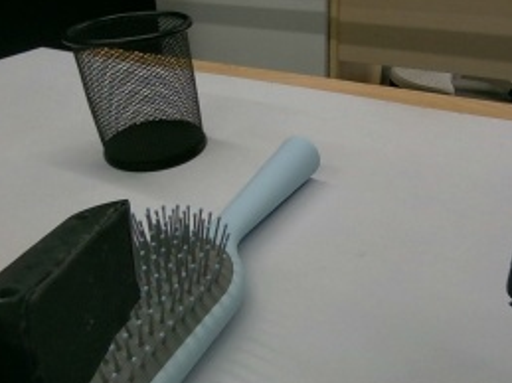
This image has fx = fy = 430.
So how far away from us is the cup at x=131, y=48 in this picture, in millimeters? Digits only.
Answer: 276
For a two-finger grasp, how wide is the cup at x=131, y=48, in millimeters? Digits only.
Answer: 76
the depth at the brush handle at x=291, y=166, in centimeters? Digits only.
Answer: 28.0
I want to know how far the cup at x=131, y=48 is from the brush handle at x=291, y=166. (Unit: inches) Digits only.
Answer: 5.1
